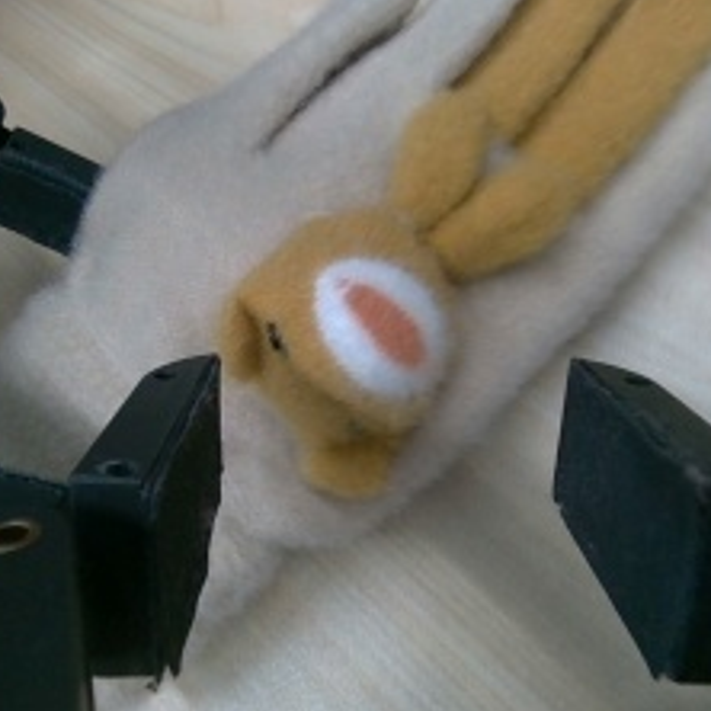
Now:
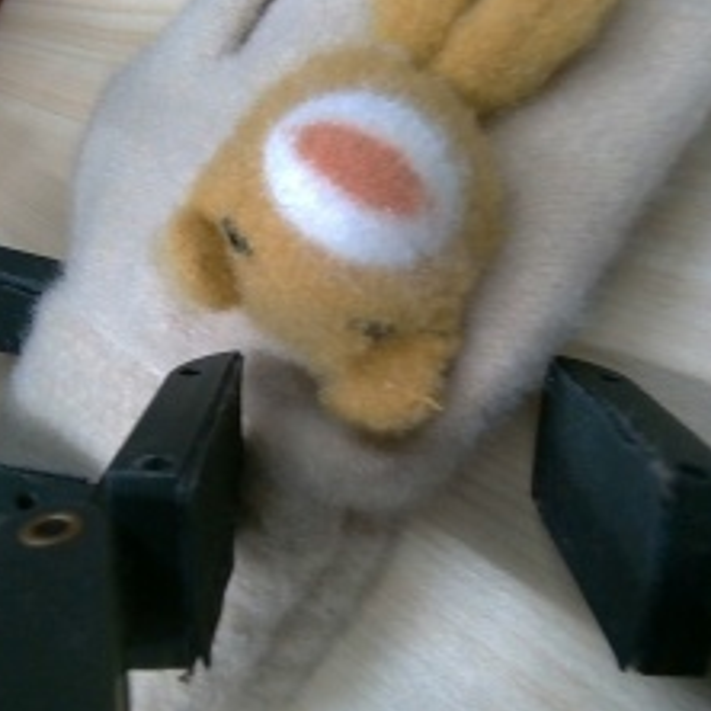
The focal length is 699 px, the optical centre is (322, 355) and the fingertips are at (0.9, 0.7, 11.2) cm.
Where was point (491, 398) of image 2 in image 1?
[416, 482]
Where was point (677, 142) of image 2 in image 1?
[564, 336]
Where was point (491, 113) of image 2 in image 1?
[458, 281]
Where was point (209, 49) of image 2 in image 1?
[246, 141]
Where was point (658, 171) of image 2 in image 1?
[549, 352]
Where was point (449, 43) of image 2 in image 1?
[443, 227]
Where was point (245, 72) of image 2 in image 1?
[276, 176]
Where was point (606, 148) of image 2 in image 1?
[524, 330]
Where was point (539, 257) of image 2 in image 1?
[467, 393]
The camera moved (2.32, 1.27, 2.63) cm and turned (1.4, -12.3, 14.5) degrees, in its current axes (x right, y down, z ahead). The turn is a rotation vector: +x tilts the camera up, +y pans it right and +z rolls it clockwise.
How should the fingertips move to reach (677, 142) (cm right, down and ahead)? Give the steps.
In image 1: (564, 336)
Lens distortion: small
Without the rotation = (564, 336) rotated by (-1.4, 12.3, -14.5) degrees = (734, 265)
Parallax in y = 265 − 142 = 123 px
Pixels from centre = 265 − 355 = -90 px
Depth = (focal length × move down − pixels from centre × move ahead) / parallax = (699 × 1.27 − (-90) × 2.63) / 123 = (887.73 − (-236.7)) / 123 = 1124.43 / 123 = 9.1 cm
Right of the camera = (x − centre x) × depth / focal length = (677 − 322) × 9.1 / 699 = 4.6 cm
Down from the camera = (y − centre y) × depth / focal length = (142 − 355) × 9.1 / 699 = -2.8 cm
From the fingertips = (right, down, depth) − fingertips = (4.6, -2.8, 9.1) − (0.9, 0.7, 11.2) = (3.7, -3.5, -2.1) cm
If I closed now, would that point be between the fingertips? no
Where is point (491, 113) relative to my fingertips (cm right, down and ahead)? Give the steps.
In image 1: (458, 281)
Lens distortion: small
Without the rotation = (458, 281) rotated by (-1.4, 12.3, -14.5) degrees = (598, 241)
Parallax in y = 241 − 113 = 128 px
Pixels from centre = 241 − 355 = -114 px
Depth = (focal length × move down − pixels from centre × move ahead) / parallax = (699 × 1.27 − (-114) × 2.63) / 128 = (887.73 − (-299.82)) / 128 = 1187.55 / 128 = 9.3 cm
Right of the camera = (x − centre x) × depth / focal length = (491 − 322) × 9.3 / 699 = 2.2 cm
Down from the camera = (y − centre y) × depth / focal length = (113 − 355) × 9.3 / 699 = -3.2 cm
From the fingertips = (right, down, depth) − fingertips = (2.2, -3.2, 9.3) − (0.9, 0.7, 11.2) = (1.3, -3.9, -1.9) cm
If I closed now, would that point be between the fingertips? no
